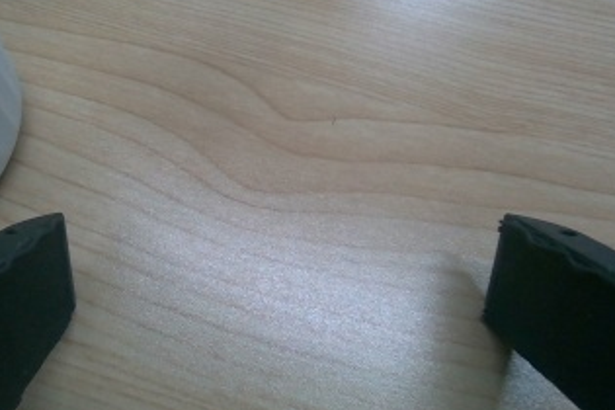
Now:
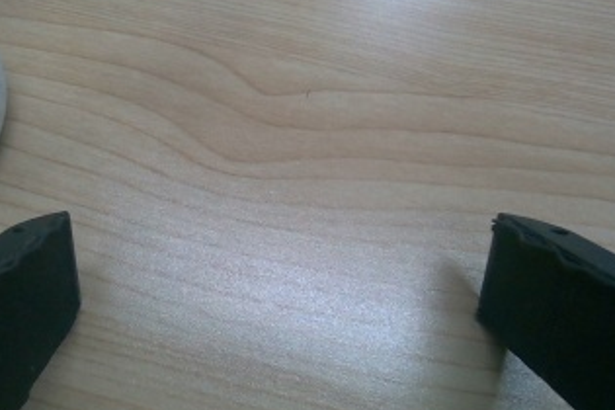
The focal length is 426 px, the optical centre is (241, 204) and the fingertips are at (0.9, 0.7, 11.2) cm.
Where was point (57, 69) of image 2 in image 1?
[75, 82]
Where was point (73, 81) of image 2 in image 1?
[90, 96]
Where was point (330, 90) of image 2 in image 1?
[358, 119]
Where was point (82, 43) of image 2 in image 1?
[102, 56]
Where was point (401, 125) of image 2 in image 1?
[431, 160]
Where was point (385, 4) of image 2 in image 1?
[419, 27]
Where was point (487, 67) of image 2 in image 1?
[526, 100]
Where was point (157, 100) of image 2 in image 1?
[176, 121]
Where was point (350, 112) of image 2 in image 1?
[378, 143]
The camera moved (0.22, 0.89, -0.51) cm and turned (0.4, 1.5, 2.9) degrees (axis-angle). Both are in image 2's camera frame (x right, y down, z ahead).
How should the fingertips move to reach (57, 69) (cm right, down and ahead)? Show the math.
In image 1: (75, 82)
Lens distortion: small
With the camera's turn undone = (75, 82) rotated by (-0.4, -1.5, -2.9) degrees = (56, 93)
Disparity in y = 93 - 69 = 24 px
Pixels from centre = 93 - 204 = -111 px
Depth = (focal length * move down - pixels from centre * move ahead) / disparity = (426 * 0.89 - (-111) * (-0.51)) / 24 = (379.14 - 56.61) / 24 = 322.53 / 24 = 13.4 cm
Right of the camera = (x - centre x) * depth / focal length = (57 - 241) * 13.4 / 426 = -5.8 cm
Down from the camera = (y - centre y) * depth / focal length = (69 - 204) * 13.4 / 426 = -4.2 cm
Offset = (right, down, depth) - fingertips = (-5.8, -4.2, 13.4) - (0.9, 0.7, 11.2) = (-6.7, -4.9, 2.2) cm
Between the fingers? no
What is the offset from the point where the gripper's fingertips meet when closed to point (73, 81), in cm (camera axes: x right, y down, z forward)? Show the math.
In image 1: (90, 96)
Lens distortion: small
With the camera's turn undone = (90, 96) rotated by (-0.4, -1.5, -2.9) degrees = (72, 106)
Disparity in y = 106 - 81 = 25 px
Pixels from centre = 106 - 204 = -98 px
Depth = (focal length * move down - pixels from centre * move ahead) / disparity = (426 * 0.89 - (-98) * (-0.51)) / 25 = (379.14 - 49.98) / 25 = 329.16 / 25 = 13.2 cm
Right of the camera = (x - centre x) * depth / focal length = (73 - 241) * 13.2 / 426 = -5.2 cm
Down from the camera = (y - centre y) * depth / focal length = (81 - 204) * 13.2 / 426 = -3.8 cm
Offset = (right, down, depth) - fingertips = (-5.2, -3.8, 13.2) - (0.9, 0.7, 11.2) = (-6.1, -4.5, 2.0) cm
Between the fingers? no
